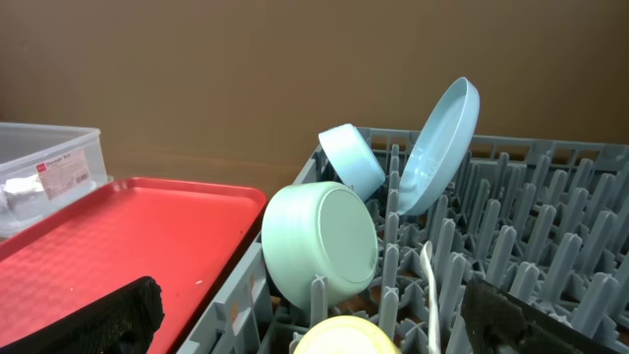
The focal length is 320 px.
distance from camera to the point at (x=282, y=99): 612 millimeters
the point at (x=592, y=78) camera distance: 472 millimeters
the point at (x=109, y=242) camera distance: 425 millimeters
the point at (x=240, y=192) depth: 535 millimeters
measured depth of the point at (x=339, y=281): 249 millimeters
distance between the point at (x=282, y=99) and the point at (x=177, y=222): 295 millimeters
